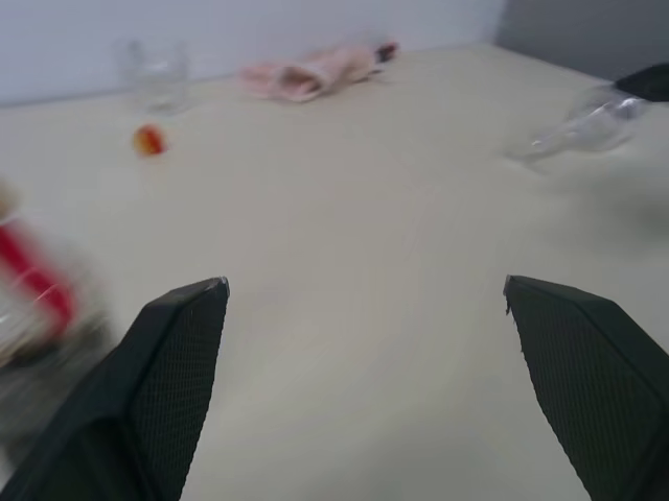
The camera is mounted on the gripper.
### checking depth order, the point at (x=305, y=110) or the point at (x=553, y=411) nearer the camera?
point at (x=553, y=411)

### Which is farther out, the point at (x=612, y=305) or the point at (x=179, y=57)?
point at (x=179, y=57)

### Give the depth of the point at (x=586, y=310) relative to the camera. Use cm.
7.4

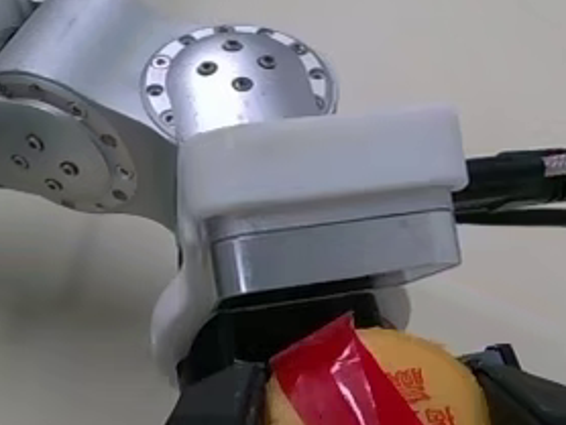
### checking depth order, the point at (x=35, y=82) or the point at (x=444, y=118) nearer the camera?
point at (x=444, y=118)

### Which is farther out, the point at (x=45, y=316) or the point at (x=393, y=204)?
point at (x=45, y=316)

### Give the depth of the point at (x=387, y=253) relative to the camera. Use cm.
13.8

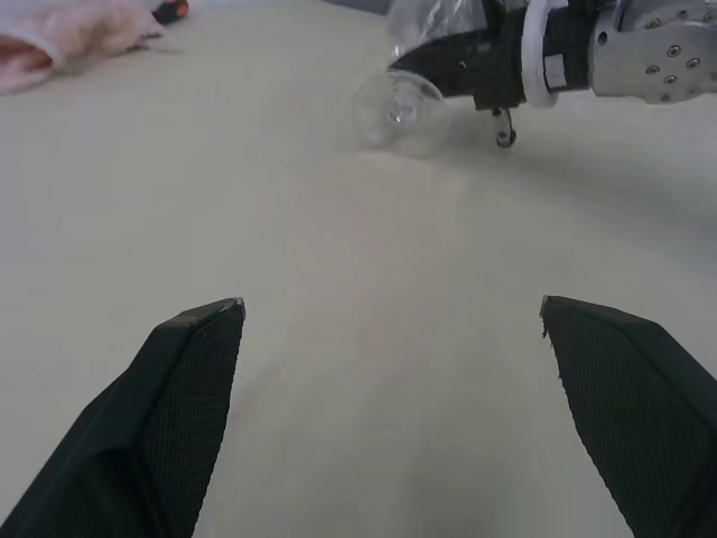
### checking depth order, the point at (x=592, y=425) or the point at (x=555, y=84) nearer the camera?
point at (x=592, y=425)

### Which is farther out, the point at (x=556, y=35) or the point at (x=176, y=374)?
point at (x=556, y=35)

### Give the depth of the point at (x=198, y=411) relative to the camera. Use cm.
7.4

